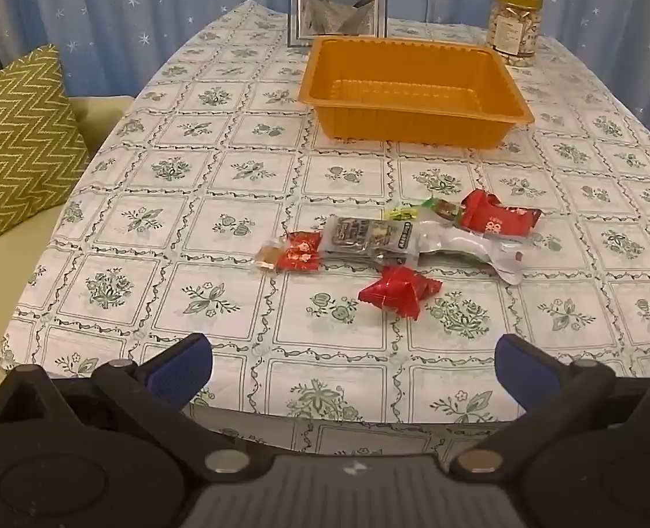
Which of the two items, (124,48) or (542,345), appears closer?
(542,345)

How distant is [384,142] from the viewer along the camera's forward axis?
505 millimetres

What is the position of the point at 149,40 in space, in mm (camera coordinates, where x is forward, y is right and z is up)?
(969, -479, 581)

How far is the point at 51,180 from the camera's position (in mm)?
888

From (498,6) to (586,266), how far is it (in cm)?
55.1

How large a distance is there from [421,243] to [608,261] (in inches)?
7.95

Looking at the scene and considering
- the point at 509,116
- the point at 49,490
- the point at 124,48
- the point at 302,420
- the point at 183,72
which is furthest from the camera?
the point at 124,48

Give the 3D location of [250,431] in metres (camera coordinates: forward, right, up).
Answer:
(0.295, -0.055, -0.122)

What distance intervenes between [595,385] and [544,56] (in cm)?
88.5

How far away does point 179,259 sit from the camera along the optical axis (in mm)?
381

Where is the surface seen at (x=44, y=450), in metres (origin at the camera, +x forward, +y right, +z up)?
(0.057, -0.048, -0.032)

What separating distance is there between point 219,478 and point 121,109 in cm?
113.1

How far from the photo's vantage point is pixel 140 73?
1.047m

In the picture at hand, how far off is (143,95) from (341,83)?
1.029ft

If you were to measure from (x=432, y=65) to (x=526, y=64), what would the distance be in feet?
0.837

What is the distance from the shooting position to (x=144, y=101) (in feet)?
1.921

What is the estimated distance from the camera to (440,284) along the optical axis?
35.0 cm

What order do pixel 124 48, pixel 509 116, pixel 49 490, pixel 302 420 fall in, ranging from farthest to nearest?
1. pixel 124 48
2. pixel 509 116
3. pixel 302 420
4. pixel 49 490

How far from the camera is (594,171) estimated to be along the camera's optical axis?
472mm

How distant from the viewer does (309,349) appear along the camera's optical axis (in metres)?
0.319

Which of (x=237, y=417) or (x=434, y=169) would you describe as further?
(x=434, y=169)

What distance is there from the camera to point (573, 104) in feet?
1.910

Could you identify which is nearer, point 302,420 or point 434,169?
point 302,420
